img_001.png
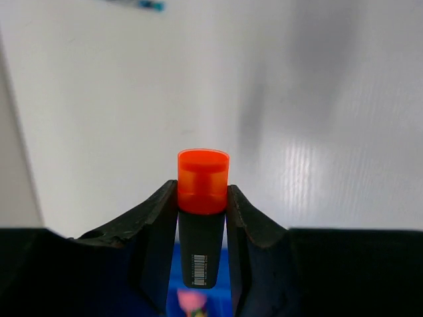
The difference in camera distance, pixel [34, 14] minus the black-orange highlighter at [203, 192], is 247mm.
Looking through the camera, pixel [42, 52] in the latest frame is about 391mm away.
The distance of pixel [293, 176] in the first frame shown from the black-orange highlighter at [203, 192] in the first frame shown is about 209mm.
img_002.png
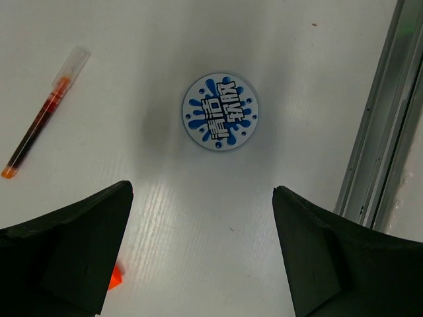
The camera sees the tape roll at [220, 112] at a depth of 201mm.
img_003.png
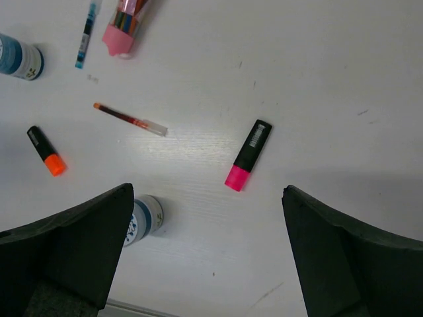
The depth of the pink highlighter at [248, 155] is 365mm.
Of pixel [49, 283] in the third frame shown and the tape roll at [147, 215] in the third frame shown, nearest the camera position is pixel [49, 283] in the third frame shown.
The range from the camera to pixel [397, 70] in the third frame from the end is 250mm.
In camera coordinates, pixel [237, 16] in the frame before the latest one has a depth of 258mm.
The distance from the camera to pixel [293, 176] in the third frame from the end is 313mm.
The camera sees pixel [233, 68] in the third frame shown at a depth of 383mm.
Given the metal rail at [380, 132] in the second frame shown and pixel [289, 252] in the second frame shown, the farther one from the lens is the metal rail at [380, 132] in the second frame shown.
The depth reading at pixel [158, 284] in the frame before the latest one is 277mm.
